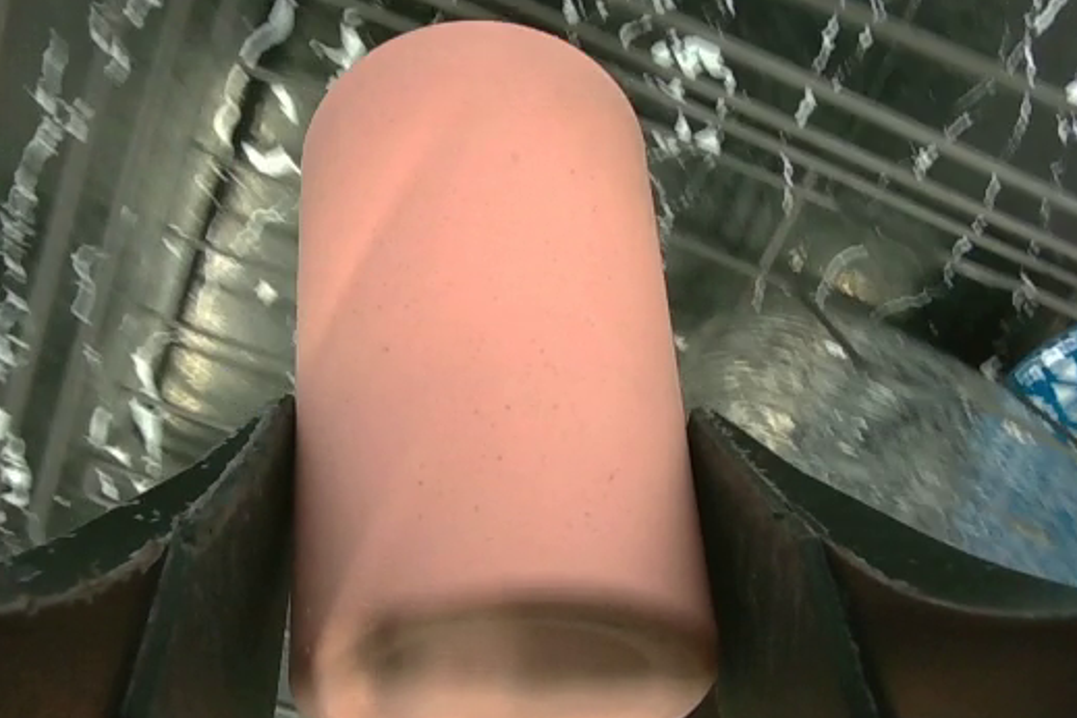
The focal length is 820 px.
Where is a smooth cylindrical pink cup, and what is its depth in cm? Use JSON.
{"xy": [499, 615], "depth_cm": 10.1}
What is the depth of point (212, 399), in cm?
31.0
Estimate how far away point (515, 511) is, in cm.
10.6
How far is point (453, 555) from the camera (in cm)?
10.3
